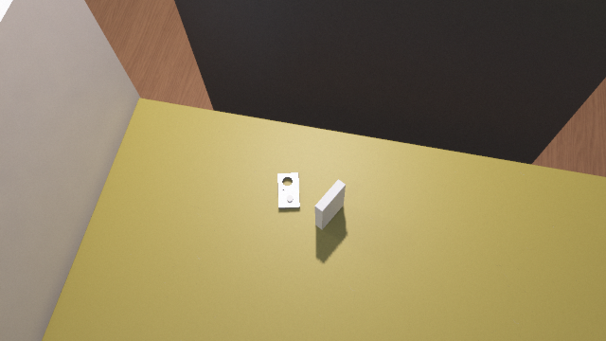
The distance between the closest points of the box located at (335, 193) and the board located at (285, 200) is 4.8 cm.
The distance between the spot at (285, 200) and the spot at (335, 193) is 14.7 cm.
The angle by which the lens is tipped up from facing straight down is 25 degrees.
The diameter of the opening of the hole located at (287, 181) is 2.3 cm.
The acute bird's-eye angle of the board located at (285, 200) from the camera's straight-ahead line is 2 degrees.
